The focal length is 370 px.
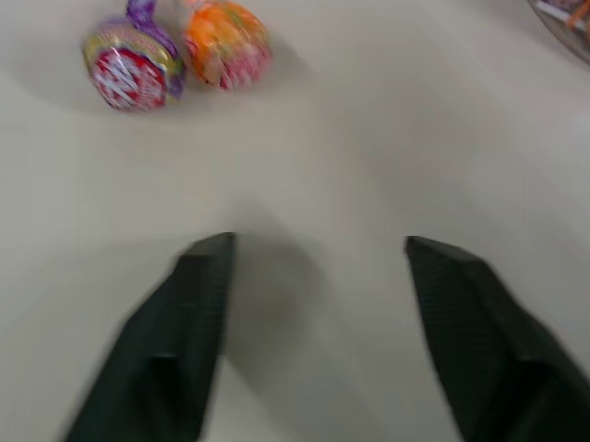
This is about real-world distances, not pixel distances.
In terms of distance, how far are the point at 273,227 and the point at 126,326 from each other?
2.01 inches

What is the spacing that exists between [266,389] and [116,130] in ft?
0.282

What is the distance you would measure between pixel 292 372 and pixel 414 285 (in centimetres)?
3.9

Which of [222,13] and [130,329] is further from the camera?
[222,13]

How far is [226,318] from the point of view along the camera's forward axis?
87 mm

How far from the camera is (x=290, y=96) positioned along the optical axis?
13.0 centimetres

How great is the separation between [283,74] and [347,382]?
103mm

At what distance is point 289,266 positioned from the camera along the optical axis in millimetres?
105

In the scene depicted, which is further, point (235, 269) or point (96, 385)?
point (235, 269)

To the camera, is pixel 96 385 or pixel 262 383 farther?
pixel 262 383

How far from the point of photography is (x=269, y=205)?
11.2 cm

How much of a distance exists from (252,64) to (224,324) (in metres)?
0.085

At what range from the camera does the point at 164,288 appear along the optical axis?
2.84 inches

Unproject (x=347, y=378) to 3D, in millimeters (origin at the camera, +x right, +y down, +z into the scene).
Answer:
(14, 41, 95)

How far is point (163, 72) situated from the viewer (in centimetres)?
10.9

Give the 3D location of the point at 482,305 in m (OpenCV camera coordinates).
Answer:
(0.035, 0.016, 0.068)

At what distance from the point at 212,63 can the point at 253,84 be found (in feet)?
0.052

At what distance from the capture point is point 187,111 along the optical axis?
0.388 feet

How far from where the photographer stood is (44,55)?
112mm

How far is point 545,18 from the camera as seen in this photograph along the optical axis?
194mm

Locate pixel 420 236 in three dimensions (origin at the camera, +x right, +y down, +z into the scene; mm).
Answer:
(39, 5, 114)
